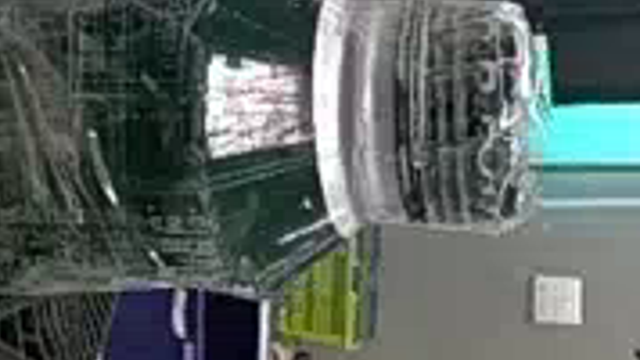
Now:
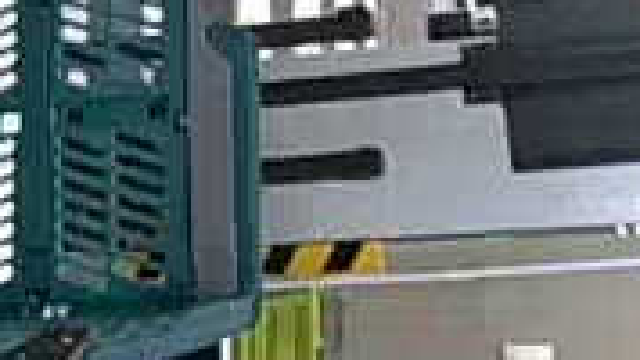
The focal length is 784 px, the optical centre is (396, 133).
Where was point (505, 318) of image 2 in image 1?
[536, 250]
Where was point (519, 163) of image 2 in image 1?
[559, 96]
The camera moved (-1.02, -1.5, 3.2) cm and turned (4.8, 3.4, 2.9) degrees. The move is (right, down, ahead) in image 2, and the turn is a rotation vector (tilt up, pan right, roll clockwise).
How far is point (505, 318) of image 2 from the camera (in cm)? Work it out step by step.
Same point in image 1: (536, 250)
Lens distortion: small
Corrected for the turn = (536, 250) rotated by (-4.8, -3.4, -2.9) degrees = (498, 311)
Parallax in x = 498 - 505 = -7 px, too small to triangulate
Depth by eye ≈ 207.6 cm
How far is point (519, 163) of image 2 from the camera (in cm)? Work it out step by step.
Same point in image 1: (559, 96)
Lens distortion: small
Corrected for the turn = (559, 96) rotated by (-4.8, -3.4, -2.9) degrees = (510, 155)
Parallax in x = 510 - 519 = -9 px, too small to triangulate
Depth by eye ≈ 149.6 cm
